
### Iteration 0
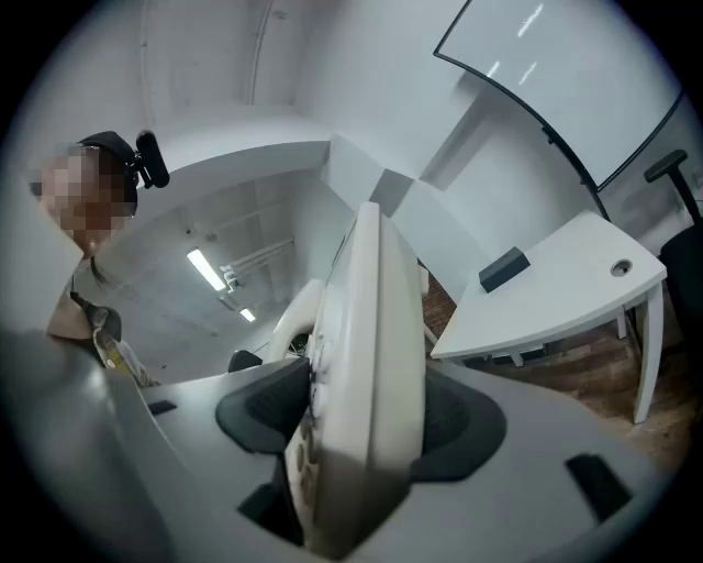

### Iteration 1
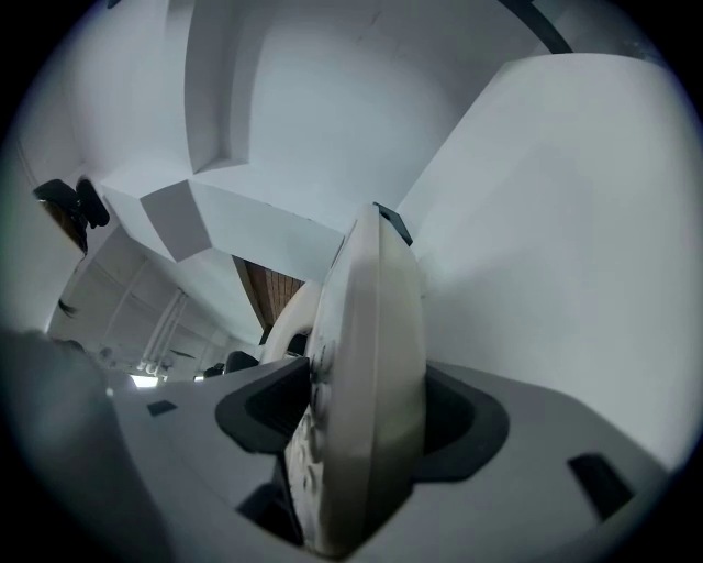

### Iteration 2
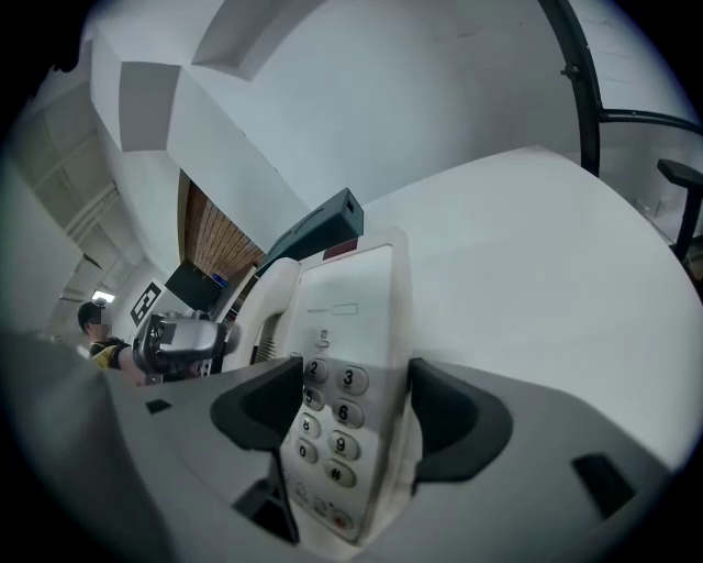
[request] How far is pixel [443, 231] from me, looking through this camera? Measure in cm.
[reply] about 18.6cm
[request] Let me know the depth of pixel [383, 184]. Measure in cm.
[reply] about 35.8cm
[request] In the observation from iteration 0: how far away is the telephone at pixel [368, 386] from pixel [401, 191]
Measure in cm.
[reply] about 112.0cm
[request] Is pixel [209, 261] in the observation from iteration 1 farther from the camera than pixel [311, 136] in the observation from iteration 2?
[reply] yep
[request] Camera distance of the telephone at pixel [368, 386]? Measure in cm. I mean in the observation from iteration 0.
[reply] about 5.5cm
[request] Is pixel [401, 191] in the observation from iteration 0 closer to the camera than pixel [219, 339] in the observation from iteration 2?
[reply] nope
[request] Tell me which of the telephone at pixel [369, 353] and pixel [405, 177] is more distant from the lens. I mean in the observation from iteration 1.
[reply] pixel [405, 177]
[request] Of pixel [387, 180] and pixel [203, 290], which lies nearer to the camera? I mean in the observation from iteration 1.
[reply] pixel [387, 180]
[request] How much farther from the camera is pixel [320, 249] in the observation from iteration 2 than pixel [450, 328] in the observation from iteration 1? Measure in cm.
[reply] 12.3cm
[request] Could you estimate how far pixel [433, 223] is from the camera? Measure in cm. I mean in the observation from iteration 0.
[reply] about 94.0cm
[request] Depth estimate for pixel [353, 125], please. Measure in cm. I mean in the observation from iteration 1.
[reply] about 39.0cm
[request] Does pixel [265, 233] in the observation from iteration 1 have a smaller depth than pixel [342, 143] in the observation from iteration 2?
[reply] nope
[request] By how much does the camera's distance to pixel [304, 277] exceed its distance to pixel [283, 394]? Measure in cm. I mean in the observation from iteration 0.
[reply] about 307.7cm
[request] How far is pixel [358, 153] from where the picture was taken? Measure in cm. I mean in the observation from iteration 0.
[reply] about 88.1cm
